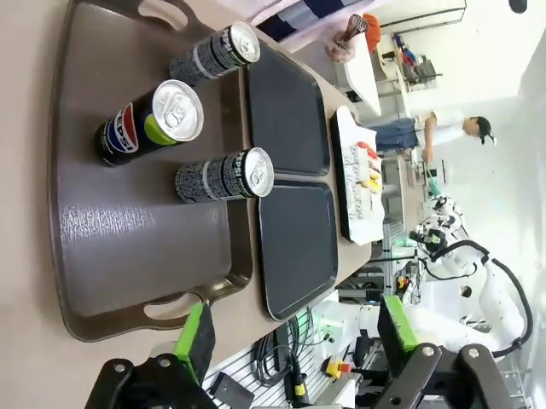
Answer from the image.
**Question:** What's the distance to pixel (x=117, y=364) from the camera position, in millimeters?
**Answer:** 90 mm.

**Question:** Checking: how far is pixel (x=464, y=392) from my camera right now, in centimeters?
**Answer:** 7.3 cm.

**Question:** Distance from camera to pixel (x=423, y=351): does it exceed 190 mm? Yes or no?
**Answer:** No.

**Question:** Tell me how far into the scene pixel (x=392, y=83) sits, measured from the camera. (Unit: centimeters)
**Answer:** 389.8 cm.

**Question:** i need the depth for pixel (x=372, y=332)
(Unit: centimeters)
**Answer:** 99.5 cm.

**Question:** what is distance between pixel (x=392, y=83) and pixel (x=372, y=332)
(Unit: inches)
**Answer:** 152.6 in.

